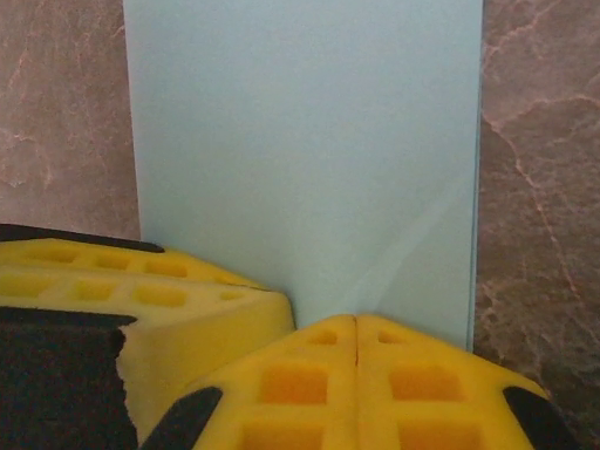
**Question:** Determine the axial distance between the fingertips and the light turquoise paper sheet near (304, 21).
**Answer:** 1.0 centimeters

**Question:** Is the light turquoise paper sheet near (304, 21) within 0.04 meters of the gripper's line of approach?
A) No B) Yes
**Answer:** A)

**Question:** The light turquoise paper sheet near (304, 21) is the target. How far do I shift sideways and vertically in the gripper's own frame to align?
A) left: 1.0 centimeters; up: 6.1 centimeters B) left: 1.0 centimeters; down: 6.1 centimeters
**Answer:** A)

